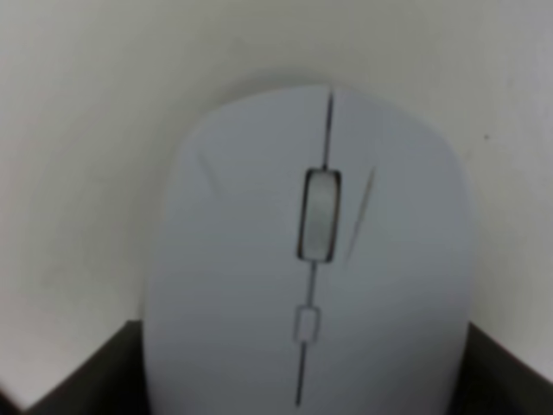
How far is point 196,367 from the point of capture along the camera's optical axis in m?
0.100

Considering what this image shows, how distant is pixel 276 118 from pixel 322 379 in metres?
0.050

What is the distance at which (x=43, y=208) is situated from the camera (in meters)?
0.122

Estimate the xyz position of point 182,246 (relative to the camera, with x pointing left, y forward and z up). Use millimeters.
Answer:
(18, 98, -7)

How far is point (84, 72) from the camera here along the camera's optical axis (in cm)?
11.4

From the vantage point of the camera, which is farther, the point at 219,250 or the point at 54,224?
the point at 54,224

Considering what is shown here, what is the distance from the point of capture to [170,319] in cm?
9.9

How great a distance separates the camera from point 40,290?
126 millimetres

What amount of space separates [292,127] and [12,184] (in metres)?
0.067

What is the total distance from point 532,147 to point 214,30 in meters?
0.073

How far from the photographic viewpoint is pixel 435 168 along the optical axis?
0.331 ft

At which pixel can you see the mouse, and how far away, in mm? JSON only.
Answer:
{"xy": [311, 268], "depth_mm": 99}

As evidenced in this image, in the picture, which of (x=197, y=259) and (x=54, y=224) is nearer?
(x=197, y=259)

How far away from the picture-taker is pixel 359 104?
0.325ft

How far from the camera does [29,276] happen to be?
12.6cm

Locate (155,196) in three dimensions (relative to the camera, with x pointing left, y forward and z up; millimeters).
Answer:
(28, 121, 3)

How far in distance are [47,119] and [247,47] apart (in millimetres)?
47
